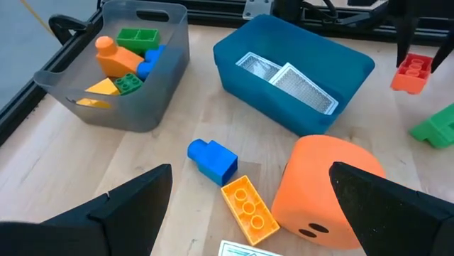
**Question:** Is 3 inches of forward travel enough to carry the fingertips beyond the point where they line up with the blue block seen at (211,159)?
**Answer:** No

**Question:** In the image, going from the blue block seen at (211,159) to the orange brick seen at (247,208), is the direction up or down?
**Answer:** Down

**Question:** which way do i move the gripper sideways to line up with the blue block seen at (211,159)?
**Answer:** Left

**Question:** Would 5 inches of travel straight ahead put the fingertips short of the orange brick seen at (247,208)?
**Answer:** No

